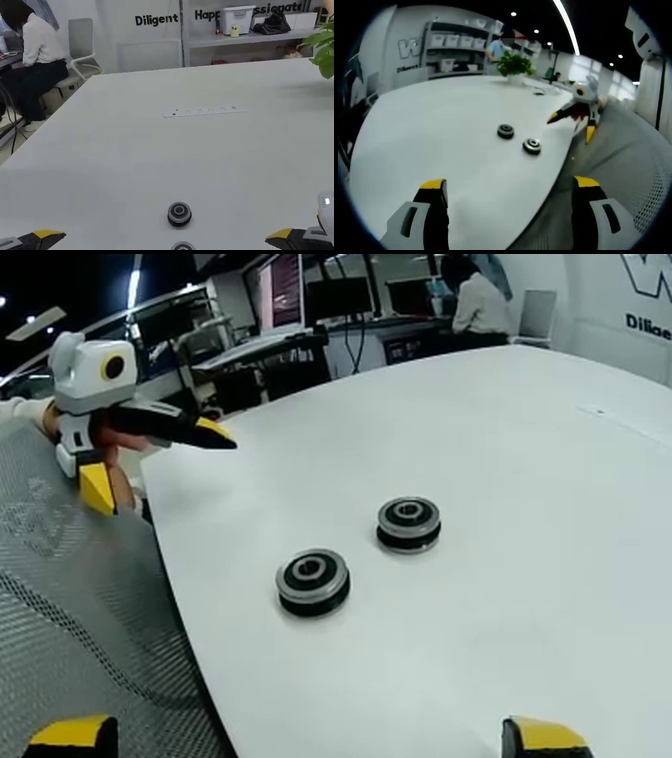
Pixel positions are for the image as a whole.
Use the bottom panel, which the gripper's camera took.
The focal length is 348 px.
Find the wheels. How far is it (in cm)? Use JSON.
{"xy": [315, 581], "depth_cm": 19.5}
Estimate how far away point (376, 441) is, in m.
0.36
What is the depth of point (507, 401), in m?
0.40
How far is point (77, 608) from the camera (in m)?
0.17
